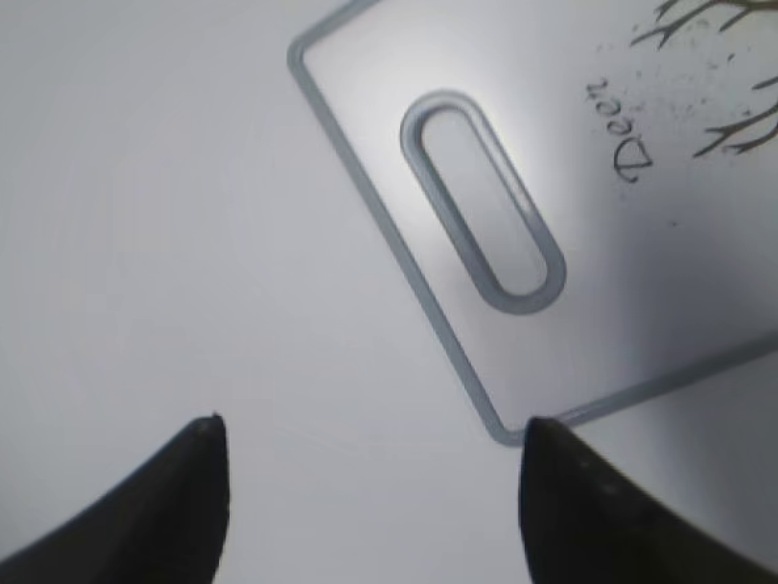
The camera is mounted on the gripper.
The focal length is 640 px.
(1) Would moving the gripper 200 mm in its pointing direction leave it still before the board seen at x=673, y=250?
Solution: No.
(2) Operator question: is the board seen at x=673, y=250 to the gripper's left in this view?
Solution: No.
